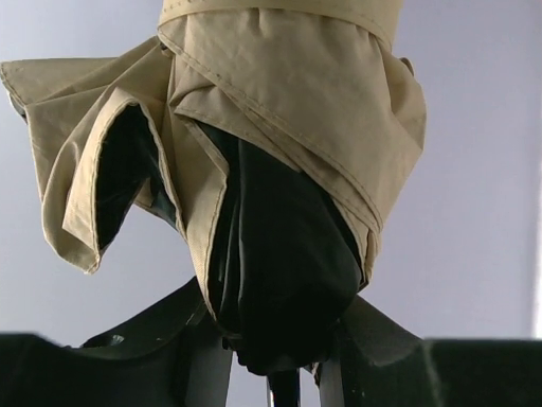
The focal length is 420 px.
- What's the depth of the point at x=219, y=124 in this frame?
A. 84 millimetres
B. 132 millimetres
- A.
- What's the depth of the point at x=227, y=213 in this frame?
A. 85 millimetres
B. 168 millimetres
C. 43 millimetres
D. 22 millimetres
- A.
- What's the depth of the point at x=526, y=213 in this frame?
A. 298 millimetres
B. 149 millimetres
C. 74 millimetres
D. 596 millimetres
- D.
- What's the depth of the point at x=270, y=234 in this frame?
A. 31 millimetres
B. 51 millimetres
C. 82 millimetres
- C.
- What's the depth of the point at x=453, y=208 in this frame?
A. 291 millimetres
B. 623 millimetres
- B.
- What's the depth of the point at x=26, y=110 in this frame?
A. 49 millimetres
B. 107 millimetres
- B.
